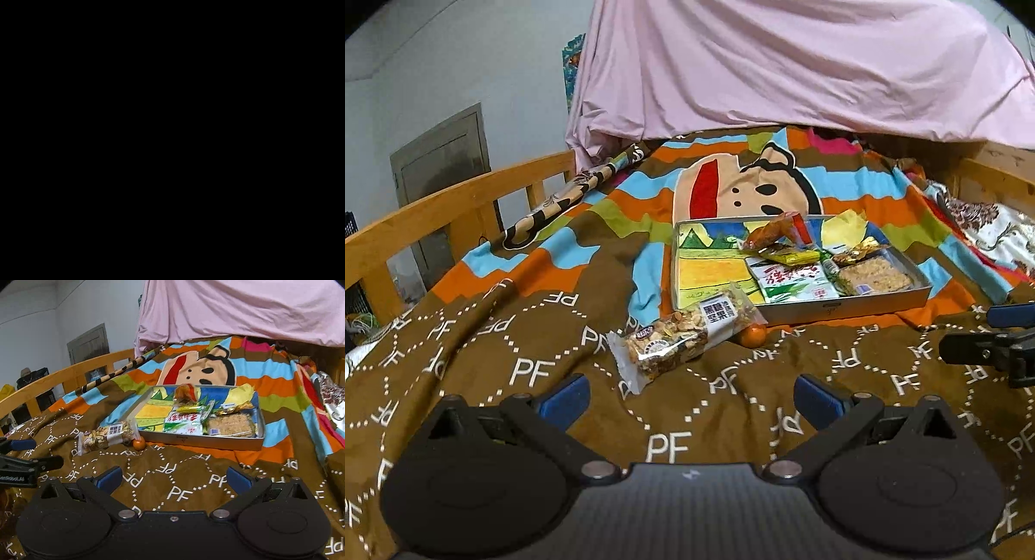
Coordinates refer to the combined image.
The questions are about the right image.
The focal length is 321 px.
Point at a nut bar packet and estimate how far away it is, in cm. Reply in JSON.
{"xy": [686, 333], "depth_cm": 28.4}
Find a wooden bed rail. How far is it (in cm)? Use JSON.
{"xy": [444, 202], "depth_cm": 37.3}
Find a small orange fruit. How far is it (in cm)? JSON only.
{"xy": [753, 335], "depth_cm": 32.7}
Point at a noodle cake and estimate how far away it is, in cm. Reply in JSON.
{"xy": [873, 276], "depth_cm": 39.0}
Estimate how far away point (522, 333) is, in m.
0.25
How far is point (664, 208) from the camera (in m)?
0.58
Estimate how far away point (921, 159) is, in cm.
75.8
